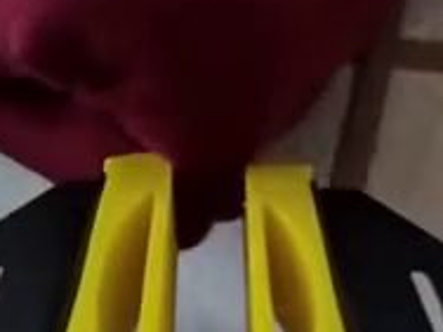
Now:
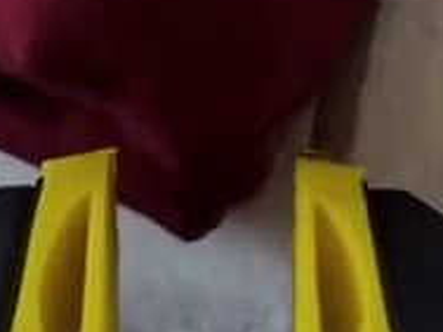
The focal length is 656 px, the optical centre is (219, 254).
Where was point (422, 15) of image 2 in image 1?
[431, 92]
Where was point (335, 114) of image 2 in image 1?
[351, 179]
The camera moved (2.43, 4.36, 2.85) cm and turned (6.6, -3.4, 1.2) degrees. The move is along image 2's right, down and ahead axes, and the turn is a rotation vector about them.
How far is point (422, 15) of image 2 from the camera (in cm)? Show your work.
Same point in image 1: (431, 92)
Lens distortion: too large to triangulate
Depth ≈ 20.1 cm
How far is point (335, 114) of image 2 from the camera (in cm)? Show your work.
Same point in image 1: (351, 179)
Lens distortion: small
Corrected for the turn = (351, 179) rotated by (-6.6, 3.4, -1.2) degrees = (390, 251)
Shift in y = 251 − 114 = 137 px
Pixels from centre = 251 − 254 = -3 px
Depth = (focal length × move down − pixels from centre × move ahead) / shift = (656 × 4.36 − (-3) × 2.85) / 137 = (2860.16 − (-8.55)) / 137 = 2868.71 / 137 = 20.9 cm
